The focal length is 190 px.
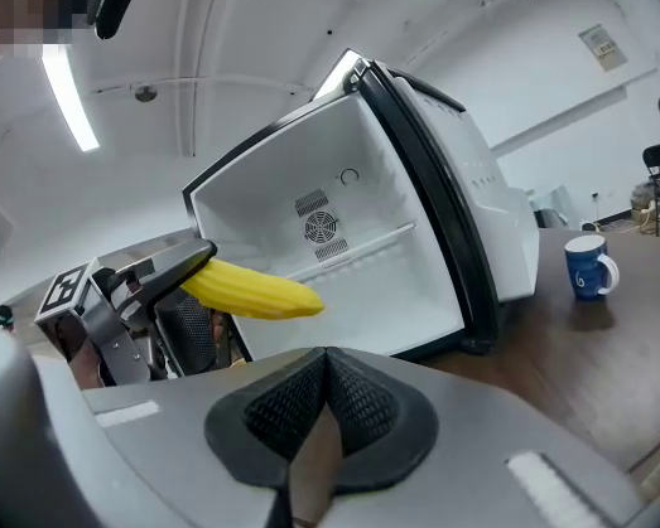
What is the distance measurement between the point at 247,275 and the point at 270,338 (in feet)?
0.95

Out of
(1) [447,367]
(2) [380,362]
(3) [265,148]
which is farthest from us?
(3) [265,148]

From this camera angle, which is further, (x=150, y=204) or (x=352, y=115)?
(x=150, y=204)

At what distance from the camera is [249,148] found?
0.955ft

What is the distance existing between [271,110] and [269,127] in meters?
2.99

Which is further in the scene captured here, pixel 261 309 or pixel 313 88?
pixel 313 88

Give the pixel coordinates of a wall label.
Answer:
(597, 43)

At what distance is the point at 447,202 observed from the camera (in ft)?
0.69

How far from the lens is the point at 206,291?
0.16 metres

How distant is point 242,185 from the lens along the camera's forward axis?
384mm

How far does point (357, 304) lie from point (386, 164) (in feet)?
1.14

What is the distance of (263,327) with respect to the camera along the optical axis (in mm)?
401

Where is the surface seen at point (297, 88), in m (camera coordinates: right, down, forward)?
(-0.447, -2.410, 2.000)

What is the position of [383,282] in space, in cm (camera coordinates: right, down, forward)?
(13.6, 4.9, 47.9)

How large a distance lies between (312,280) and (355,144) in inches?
14.11

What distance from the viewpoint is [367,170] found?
0.44 metres

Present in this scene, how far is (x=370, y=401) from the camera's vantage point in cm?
7.3

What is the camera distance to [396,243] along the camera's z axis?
460mm
